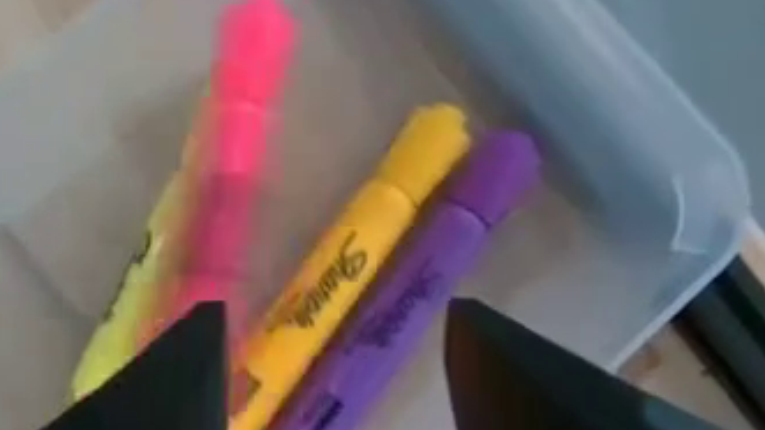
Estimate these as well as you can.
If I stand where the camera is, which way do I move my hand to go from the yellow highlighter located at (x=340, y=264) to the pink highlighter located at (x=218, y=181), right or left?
Left.
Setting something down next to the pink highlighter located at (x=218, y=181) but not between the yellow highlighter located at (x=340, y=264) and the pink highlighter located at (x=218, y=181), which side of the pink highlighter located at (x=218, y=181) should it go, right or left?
Left.
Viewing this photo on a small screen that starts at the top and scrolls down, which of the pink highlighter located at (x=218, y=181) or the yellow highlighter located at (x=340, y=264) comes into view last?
The yellow highlighter.
